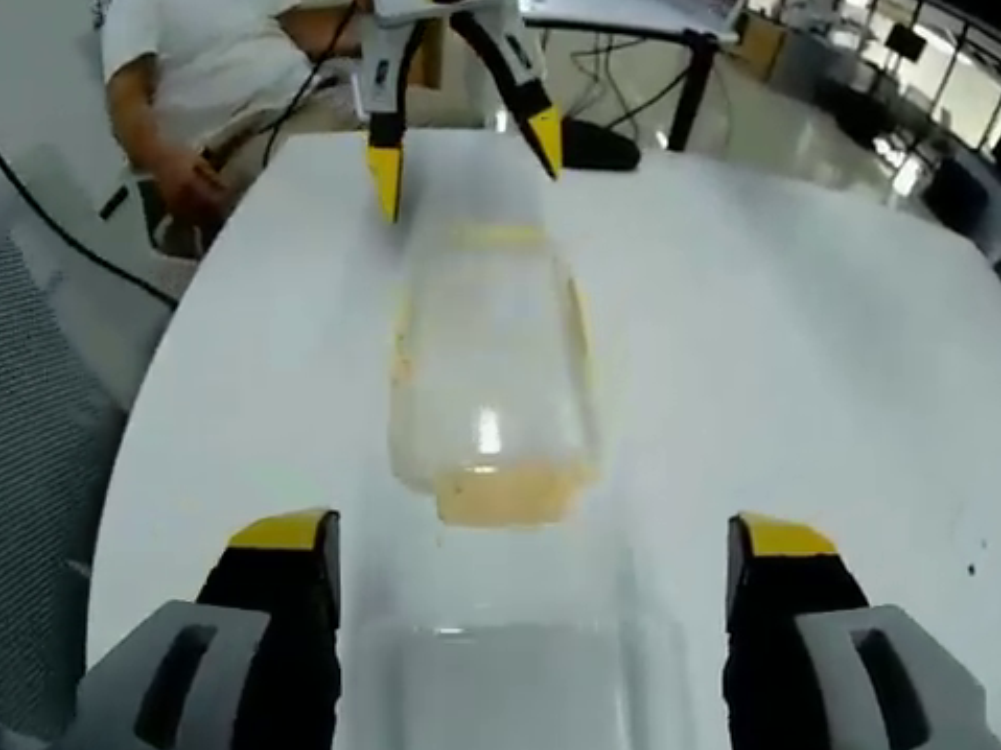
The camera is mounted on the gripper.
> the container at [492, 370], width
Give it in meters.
0.113 m
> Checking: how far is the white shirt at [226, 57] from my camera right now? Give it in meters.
0.555 m
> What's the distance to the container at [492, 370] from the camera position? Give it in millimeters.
248 mm
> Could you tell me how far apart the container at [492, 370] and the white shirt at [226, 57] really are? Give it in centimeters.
79.3 cm
